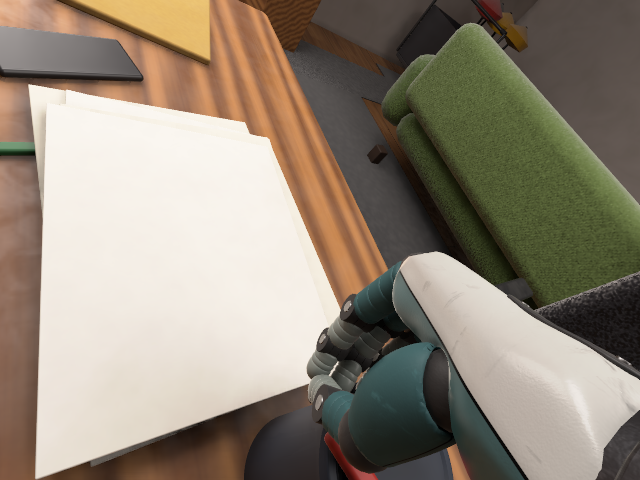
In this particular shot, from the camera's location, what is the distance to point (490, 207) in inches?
59.54

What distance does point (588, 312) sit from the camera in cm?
47.6

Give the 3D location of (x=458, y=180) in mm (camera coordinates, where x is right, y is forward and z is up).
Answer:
(717, 1657, 308)

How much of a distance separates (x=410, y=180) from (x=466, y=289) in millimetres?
2481

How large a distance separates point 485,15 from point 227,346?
3444mm

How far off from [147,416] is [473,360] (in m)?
0.225

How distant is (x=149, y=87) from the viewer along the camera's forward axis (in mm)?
413

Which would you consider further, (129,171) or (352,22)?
(352,22)

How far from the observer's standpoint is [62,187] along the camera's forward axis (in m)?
0.263

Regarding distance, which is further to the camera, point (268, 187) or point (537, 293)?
point (537, 293)

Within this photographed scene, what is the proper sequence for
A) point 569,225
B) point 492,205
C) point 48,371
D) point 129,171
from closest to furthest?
point 48,371
point 129,171
point 569,225
point 492,205

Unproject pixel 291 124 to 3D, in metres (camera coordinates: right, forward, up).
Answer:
(-0.049, 0.549, 0.198)

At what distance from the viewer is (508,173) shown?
1.447 m

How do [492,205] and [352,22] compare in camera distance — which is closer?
[492,205]

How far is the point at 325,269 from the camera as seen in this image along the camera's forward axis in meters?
0.415

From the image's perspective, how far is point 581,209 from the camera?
1250mm

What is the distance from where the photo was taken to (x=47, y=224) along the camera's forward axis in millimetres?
243

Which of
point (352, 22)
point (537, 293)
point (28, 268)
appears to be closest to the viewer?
point (28, 268)

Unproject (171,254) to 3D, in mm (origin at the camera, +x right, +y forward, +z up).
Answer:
(-132, 284, -13)

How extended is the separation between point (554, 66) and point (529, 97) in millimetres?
3272

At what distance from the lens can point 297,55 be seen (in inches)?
98.04

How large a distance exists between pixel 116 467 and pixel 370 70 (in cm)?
365.9

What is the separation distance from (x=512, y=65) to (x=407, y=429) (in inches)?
72.06
